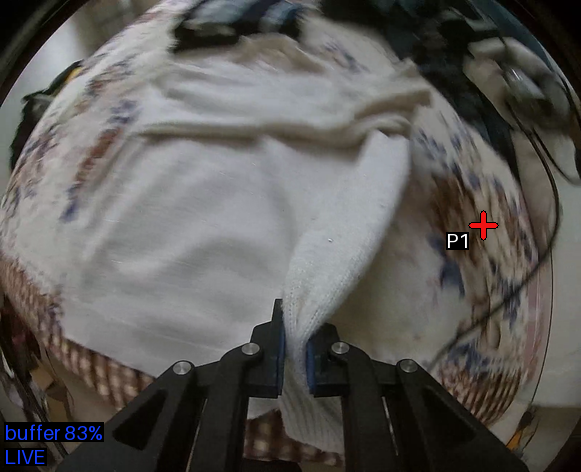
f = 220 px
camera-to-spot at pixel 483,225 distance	7 in
